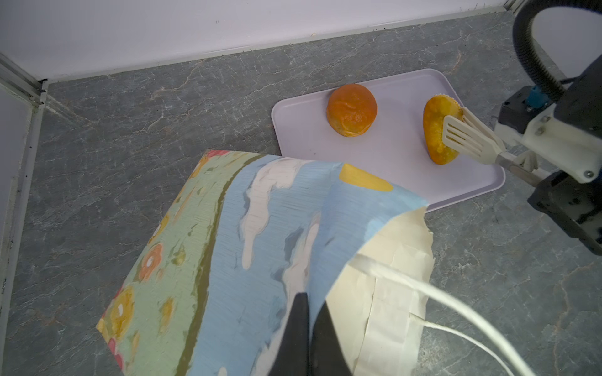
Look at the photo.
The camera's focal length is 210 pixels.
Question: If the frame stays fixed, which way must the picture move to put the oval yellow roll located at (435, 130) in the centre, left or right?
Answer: left

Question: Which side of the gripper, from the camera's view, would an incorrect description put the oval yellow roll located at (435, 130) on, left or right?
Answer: left

